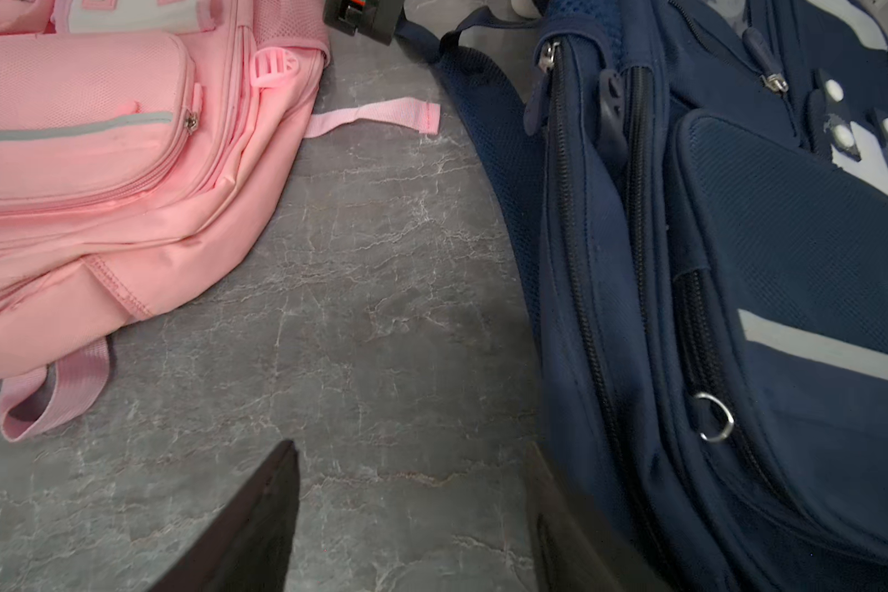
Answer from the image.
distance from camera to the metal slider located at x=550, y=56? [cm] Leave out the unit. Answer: 16.5
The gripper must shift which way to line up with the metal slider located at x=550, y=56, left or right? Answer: right
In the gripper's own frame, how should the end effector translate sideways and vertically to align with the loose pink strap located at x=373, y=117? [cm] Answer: left: 2.8 / up: 4.1
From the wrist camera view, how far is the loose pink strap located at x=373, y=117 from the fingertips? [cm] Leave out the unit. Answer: 28.3
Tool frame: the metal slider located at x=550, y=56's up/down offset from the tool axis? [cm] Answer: up: 8.7
